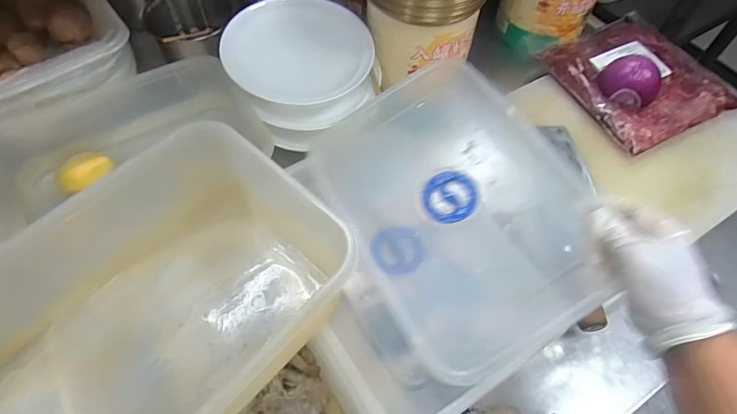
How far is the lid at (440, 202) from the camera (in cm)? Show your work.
Edge pixels: (382, 93), (541, 345)
True size ≈ 30.0 cm
Size in pixels = √((541 - 382)² + (345 - 93)²) = 298 px
Focal length ≈ 450 px
Depth = focal length × true size / size in pixels = 450 × 30.0 / 298 = 45.3 cm
